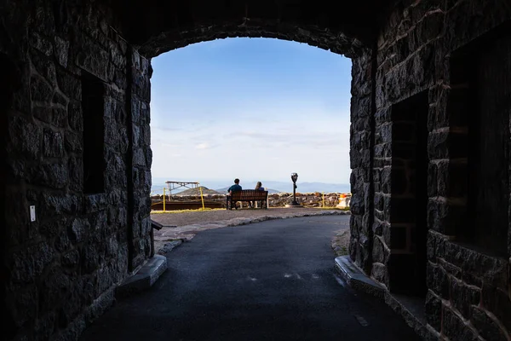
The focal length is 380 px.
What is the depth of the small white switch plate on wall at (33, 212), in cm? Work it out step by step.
Opposite edges: (32, 205), (33, 221)
Real span ≈ 11.7 cm
Apparent span = √((33 − 32)² + (221 − 205)²) = 16 px
Depth = focal length × real span ÷ apparent span = 380 × 11.7 ÷ 16 = 277.9 cm
